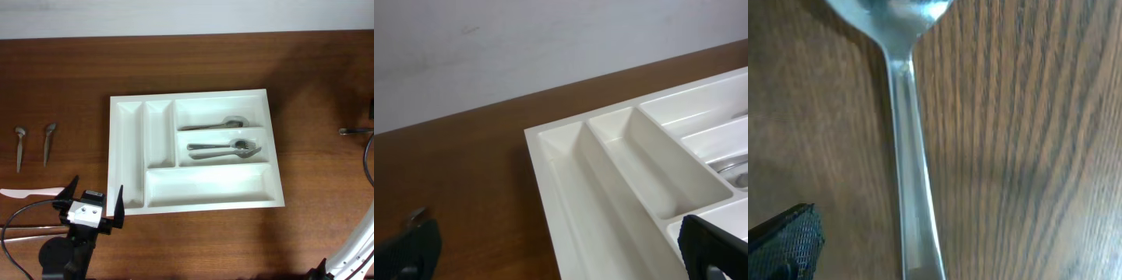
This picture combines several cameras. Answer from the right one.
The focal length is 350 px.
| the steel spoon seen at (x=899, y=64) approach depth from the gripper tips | 0.030 metres |
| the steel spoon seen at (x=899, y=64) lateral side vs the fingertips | Left |
